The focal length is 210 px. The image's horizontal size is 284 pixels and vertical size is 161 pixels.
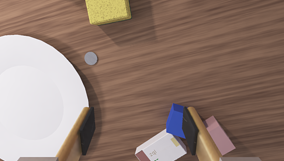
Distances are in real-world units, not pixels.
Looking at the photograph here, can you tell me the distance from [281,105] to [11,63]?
1.527ft

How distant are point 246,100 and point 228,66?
64 millimetres

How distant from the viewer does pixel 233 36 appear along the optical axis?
12.67 inches

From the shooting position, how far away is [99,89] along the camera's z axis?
364 millimetres

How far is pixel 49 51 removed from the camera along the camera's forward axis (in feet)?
1.13

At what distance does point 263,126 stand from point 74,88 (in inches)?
12.71

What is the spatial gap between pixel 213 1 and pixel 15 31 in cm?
33.8

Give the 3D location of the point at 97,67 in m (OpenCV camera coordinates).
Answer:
(-0.078, -0.021, 0.357)

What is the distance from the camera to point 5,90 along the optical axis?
1.252ft

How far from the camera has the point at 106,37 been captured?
0.34m

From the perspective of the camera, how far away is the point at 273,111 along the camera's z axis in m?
0.34

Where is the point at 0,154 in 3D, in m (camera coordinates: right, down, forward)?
(-0.279, 0.145, 0.396)

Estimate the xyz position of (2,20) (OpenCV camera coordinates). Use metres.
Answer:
(-0.248, -0.106, 0.360)

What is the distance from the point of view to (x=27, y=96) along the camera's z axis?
1.241ft

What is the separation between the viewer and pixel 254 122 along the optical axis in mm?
343

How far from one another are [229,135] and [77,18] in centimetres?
32.6

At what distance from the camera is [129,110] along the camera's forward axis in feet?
1.20
